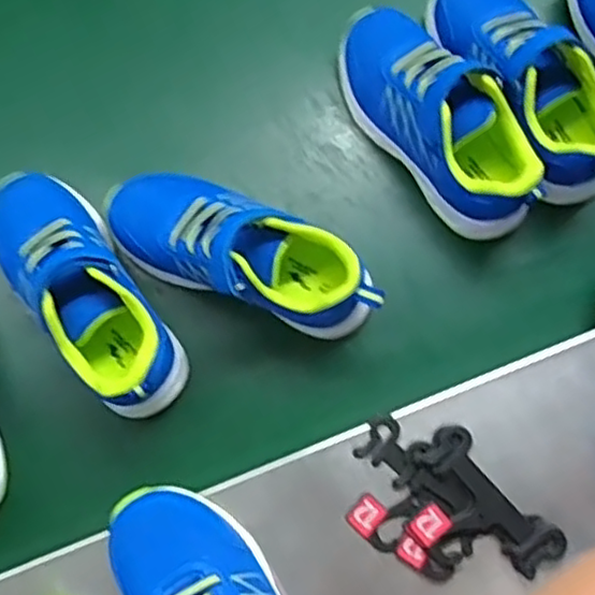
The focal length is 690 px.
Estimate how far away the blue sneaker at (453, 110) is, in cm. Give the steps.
Opposite edges: (353, 20), (526, 215)
Real size parallel to the image plane ≈ 19.8 cm
Size in pixels = √((526 − 353)² + (215 − 20)²) = 261 px
Distance = focal length × real size ÷ size in pixels = 690 × 19.8 ÷ 261 = 52.3 cm
